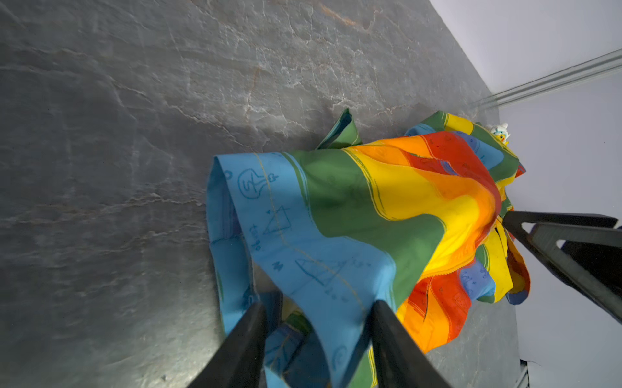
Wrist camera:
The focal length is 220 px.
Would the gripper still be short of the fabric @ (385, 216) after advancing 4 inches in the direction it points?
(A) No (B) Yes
A
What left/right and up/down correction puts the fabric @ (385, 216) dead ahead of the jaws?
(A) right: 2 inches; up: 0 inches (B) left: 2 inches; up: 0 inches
A
